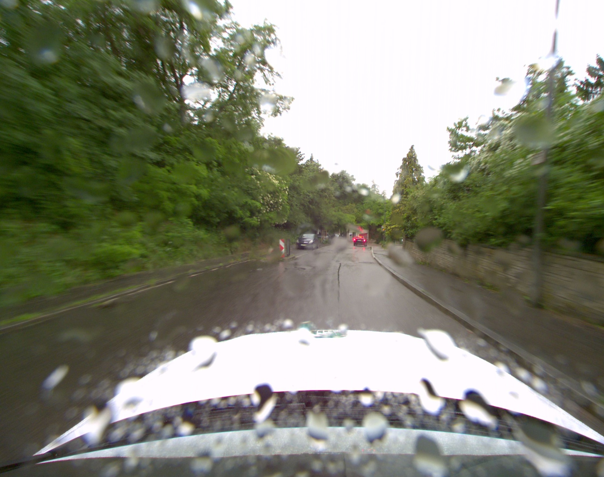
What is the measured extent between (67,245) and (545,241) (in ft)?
36.7

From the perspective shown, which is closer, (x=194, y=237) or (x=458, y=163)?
(x=458, y=163)

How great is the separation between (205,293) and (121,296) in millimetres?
6320

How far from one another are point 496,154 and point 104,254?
439 inches

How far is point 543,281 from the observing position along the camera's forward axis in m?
4.78

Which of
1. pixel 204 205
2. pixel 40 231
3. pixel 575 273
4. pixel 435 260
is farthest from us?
pixel 204 205

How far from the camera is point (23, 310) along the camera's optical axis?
4876mm

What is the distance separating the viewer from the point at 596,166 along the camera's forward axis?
4.46 metres

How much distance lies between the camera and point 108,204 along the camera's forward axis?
10293 mm

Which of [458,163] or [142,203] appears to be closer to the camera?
[458,163]

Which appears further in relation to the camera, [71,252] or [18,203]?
[18,203]

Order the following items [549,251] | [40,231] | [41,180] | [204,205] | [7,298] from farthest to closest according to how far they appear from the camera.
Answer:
1. [204,205]
2. [41,180]
3. [40,231]
4. [7,298]
5. [549,251]

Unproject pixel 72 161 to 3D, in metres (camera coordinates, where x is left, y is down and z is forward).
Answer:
(6.17, -2.07, 7.50)

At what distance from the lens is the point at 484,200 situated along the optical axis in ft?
22.0

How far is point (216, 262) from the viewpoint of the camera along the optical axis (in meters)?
11.9

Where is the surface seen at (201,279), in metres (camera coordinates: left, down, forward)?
(4.71, 1.92, 12.97)

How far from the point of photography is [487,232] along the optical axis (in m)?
6.90

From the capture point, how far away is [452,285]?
686cm

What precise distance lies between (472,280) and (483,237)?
1.38 metres

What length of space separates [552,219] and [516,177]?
4.79 feet

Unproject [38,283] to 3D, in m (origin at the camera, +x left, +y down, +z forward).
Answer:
(5.65, 0.96, 6.13)

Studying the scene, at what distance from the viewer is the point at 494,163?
6.79 meters

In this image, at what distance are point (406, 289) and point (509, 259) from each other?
2513 mm
